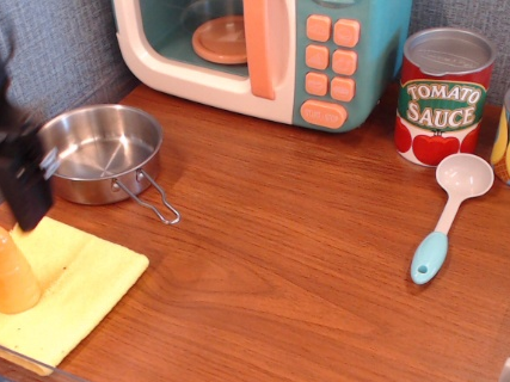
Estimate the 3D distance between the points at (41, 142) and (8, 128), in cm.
1.7
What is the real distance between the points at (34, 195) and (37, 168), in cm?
2.9
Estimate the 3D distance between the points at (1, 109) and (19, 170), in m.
0.030
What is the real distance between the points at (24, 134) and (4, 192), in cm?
3.9
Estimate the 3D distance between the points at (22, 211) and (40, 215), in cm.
1.8
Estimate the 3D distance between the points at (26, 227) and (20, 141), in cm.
5.1
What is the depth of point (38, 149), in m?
0.350
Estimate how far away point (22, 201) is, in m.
0.363
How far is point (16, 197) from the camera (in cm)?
36.2
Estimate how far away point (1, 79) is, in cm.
36.5
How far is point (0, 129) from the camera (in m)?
0.339
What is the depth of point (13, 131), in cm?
33.9
